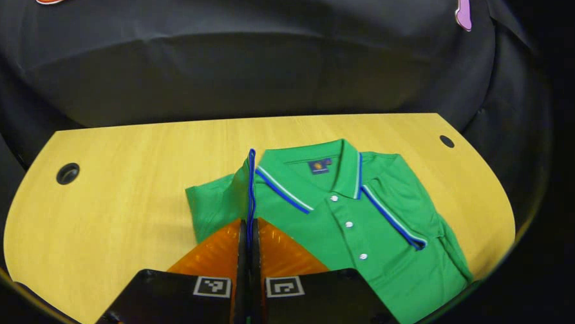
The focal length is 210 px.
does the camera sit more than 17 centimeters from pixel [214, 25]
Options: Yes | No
Yes
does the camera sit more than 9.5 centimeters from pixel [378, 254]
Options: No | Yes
Yes
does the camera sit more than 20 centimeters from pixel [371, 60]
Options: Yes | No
Yes
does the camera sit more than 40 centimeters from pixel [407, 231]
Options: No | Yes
No
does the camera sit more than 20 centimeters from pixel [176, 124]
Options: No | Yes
Yes
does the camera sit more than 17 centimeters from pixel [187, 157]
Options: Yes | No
Yes
